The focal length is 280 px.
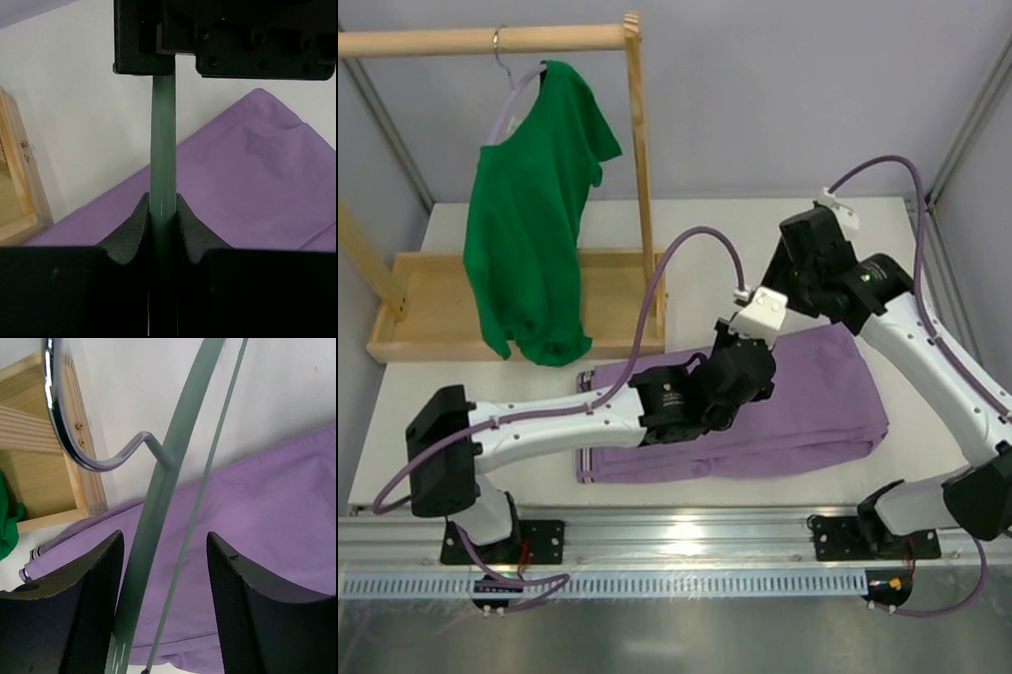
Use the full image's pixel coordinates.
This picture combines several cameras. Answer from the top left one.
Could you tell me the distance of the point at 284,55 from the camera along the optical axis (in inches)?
3.89

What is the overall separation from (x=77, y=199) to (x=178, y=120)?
19.2 cm

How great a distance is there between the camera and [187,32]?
8.8cm

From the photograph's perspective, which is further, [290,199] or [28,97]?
[28,97]

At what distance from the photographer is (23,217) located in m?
0.33

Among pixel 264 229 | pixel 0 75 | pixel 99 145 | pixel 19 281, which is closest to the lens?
pixel 19 281

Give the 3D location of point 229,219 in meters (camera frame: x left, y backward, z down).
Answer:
(-0.078, -0.344, 0.065)

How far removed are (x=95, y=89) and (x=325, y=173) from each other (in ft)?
1.22

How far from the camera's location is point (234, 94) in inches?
17.45

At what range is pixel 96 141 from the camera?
42.4cm

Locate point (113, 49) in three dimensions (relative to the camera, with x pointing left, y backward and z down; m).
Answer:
(0.099, -0.493, -0.213)

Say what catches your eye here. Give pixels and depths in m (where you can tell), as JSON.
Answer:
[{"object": "hanger", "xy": [162, 140]}, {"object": "trousers", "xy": [272, 175], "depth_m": 0.364}]

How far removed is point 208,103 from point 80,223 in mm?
263

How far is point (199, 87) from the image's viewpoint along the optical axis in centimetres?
45.2

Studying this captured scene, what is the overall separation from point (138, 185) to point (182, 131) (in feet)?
0.38

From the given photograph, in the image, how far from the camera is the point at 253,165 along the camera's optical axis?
36.9 cm

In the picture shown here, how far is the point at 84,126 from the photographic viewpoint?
43.5 cm
